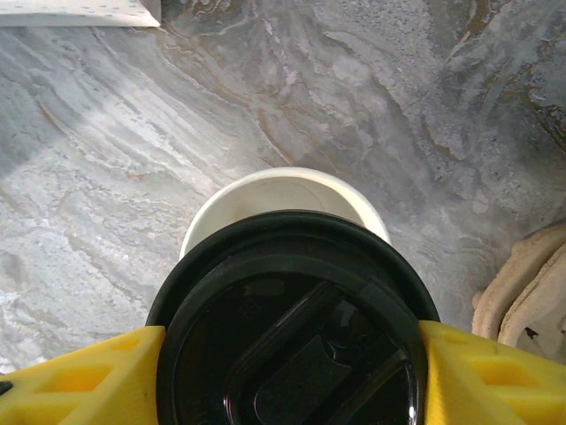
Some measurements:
From the camera's viewpoint, the farther of the point at column 197, row 161 and the point at column 384, row 270 is the point at column 197, row 161.
A straight line from the point at column 384, row 270 to the point at column 258, row 62 would be 164 mm long.
Going straight from the point at column 238, row 283 to the point at column 275, row 390 covers 28 mm.
